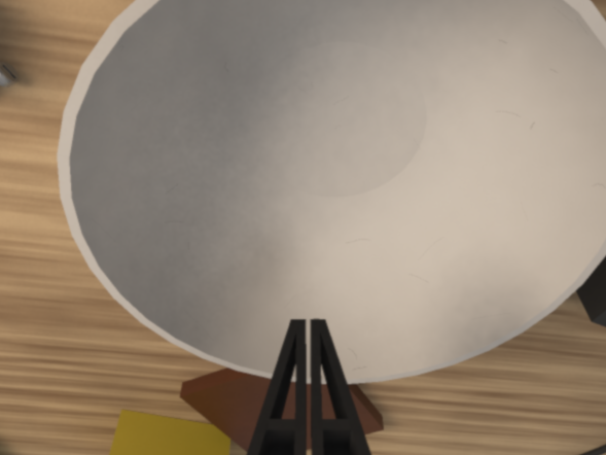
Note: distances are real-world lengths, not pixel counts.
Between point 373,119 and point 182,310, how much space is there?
0.10 metres

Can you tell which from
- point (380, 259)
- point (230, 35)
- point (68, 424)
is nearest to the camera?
point (230, 35)

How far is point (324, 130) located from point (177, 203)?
0.06 m

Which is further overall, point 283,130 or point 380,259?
point 380,259

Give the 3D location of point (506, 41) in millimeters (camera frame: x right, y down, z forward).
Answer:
(58, -53, 158)

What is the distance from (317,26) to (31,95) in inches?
4.01

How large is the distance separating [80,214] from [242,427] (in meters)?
0.20

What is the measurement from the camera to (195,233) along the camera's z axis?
20.4 cm

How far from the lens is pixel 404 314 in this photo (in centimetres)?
21.4

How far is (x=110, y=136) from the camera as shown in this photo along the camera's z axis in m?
0.16

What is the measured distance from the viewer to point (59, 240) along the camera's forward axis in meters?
0.24

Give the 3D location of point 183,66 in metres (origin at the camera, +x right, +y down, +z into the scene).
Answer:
(-0.036, -0.048, 0.167)

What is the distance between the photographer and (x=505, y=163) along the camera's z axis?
0.19m

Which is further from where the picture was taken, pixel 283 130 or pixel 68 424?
pixel 68 424

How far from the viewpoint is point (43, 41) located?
180mm

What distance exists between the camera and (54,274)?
9.87 inches

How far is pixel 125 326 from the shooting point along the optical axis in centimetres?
27.5

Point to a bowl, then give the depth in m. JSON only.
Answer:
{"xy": [349, 165], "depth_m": 0.207}
